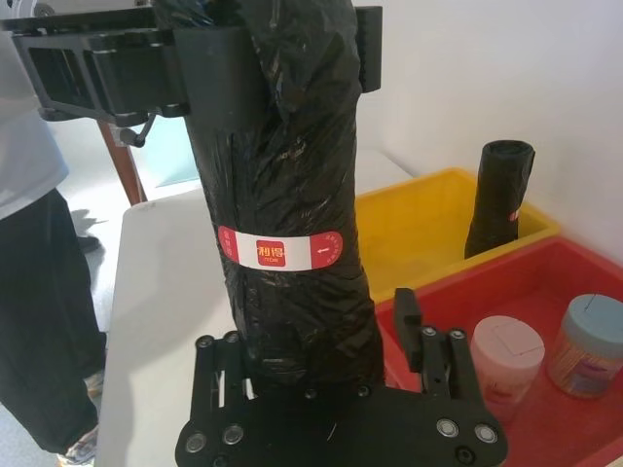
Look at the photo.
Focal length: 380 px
how far is the table at (161, 311) from pixel (478, 229) in real life
Answer in inches.
15.2

What's the camera depth reading for pixel (142, 410) (inches)?
14.6

Is it the case that pixel (478, 229) lies farther from the camera than pixel (283, 38)?
Yep

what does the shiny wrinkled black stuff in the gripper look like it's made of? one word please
plastic

Estimate how far from the lens the table at (161, 311) is. Answer in inches.
18.7

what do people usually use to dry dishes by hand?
a dish towel

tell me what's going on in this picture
a black gripper is holding a dark wrapped roll with a red and white label, with colorful bins on a white table behind it and someone standing to the left.

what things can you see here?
there's a black roll in a gripper, a smaller black roll, a yellow bin, a red bin, two lidded jars, a white table and part of a person.

